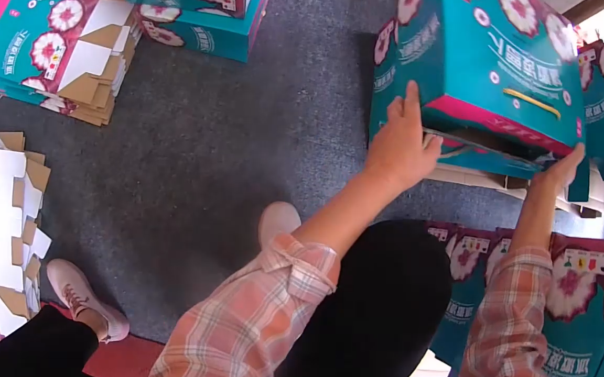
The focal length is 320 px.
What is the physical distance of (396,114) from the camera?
14.84 inches

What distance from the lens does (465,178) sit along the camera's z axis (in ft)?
2.128

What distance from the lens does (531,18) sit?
36.6cm

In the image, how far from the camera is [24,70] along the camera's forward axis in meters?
0.500

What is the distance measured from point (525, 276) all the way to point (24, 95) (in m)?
1.097

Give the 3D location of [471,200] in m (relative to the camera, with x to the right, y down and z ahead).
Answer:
(0.479, 0.042, 0.822)

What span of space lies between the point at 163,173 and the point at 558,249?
29.95 inches

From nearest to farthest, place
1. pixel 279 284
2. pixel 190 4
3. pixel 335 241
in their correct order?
pixel 279 284
pixel 335 241
pixel 190 4

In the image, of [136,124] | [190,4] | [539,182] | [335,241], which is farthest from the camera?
[136,124]

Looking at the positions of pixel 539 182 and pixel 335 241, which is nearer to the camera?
pixel 335 241

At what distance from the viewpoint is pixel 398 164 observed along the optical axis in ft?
1.100

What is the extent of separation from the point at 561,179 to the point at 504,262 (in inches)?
5.93

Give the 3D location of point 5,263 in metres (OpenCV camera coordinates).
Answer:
(-0.681, 0.199, 0.499)

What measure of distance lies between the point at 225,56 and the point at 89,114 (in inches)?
14.11

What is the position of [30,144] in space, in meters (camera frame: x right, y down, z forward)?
(-0.713, -0.100, 0.622)

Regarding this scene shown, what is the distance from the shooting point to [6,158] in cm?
51.3

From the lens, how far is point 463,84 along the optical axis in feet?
1.083

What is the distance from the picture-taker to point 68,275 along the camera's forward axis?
58.4 cm

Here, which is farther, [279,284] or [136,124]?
[136,124]

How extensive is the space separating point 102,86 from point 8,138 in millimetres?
319

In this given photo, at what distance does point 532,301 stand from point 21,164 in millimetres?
977

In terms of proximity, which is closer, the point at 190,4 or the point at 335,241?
the point at 335,241

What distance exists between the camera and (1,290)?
0.487m
